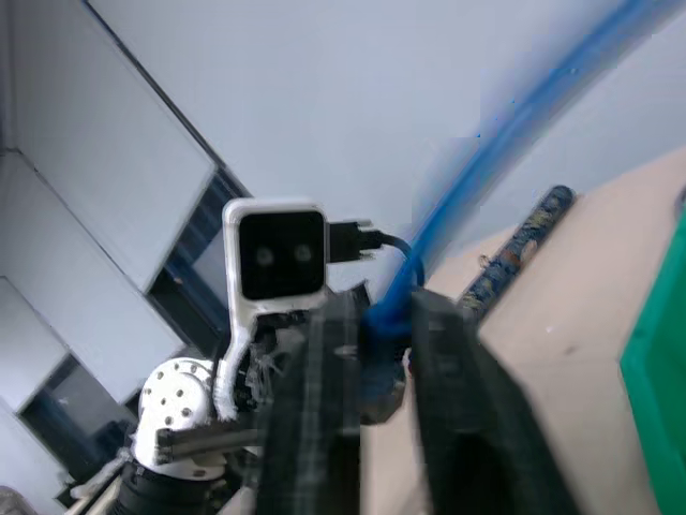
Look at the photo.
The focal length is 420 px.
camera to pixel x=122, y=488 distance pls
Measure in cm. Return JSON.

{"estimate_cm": 26.3}

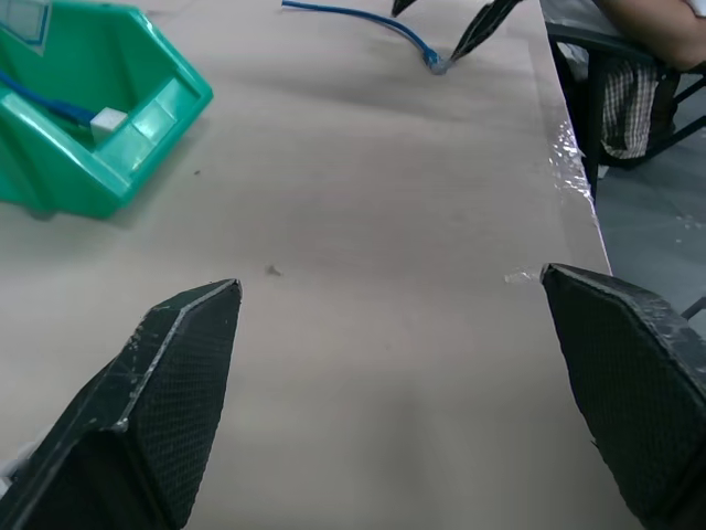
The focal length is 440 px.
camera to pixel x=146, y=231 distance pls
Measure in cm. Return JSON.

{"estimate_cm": 23.9}

